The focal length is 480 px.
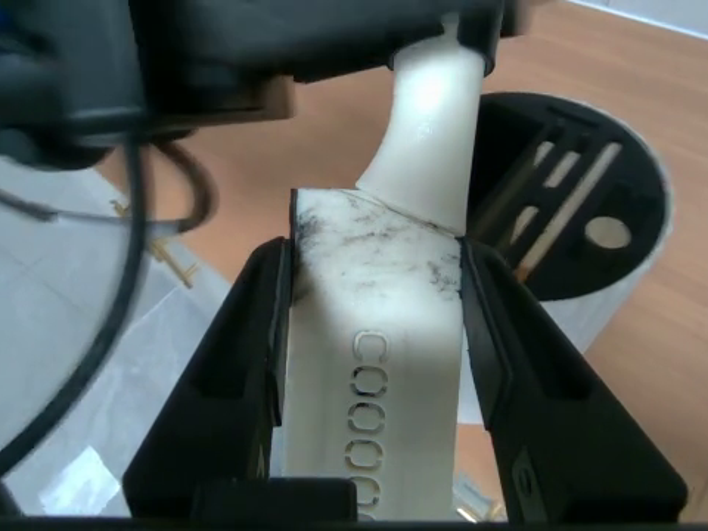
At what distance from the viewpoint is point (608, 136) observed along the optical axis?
27.5 cm

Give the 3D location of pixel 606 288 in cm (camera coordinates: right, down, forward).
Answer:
(12.0, 1.1, 23.2)

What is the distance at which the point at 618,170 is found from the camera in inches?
10.40

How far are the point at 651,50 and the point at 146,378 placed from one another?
1.344m

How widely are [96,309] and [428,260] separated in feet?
4.341

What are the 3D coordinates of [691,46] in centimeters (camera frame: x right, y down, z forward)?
(42.2, -27.5, 61.3)

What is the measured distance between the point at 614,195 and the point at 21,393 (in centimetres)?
139.2

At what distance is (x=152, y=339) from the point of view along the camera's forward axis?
1.392 metres

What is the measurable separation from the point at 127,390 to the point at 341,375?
139.3 centimetres

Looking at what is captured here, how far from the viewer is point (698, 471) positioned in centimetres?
36.1

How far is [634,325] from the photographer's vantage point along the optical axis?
42.7 centimetres

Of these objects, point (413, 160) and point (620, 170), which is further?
point (620, 170)

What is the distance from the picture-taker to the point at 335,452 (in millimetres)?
131

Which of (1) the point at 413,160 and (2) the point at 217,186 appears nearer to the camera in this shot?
(1) the point at 413,160

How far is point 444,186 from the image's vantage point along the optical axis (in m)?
0.133

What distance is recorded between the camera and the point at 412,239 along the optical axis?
13.3 cm

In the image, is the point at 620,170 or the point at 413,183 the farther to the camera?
the point at 620,170
